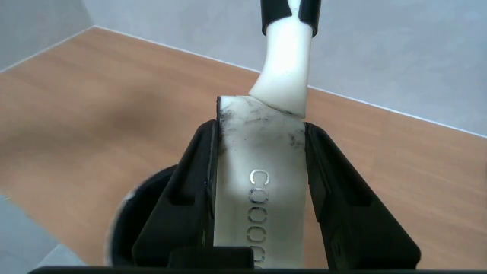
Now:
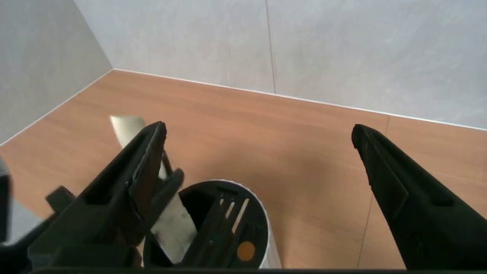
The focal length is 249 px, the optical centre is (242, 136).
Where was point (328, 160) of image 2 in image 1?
hidden
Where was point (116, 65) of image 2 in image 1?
[97, 22]
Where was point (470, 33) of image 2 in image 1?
out of view
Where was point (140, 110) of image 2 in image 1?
[121, 75]
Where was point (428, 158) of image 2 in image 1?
[425, 160]
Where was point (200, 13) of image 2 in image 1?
out of view
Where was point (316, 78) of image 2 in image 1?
[318, 62]
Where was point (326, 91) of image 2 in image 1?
[327, 78]
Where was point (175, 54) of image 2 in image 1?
[166, 17]
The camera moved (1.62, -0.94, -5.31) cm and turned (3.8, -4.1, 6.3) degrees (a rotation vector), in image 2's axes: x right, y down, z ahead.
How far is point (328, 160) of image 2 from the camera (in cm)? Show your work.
Same point in image 1: hidden, so can't triangulate
Depth ~ 56.5 cm
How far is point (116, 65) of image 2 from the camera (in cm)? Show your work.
Same point in image 1: (97, 22)
Lens distortion: small
Corrected for the turn = (97, 22) rotated by (-3.8, 4.1, -6.3) degrees = (113, 60)
Shift in y = 60 - 65 = -5 px, too small to triangulate
Depth ~ 108.7 cm
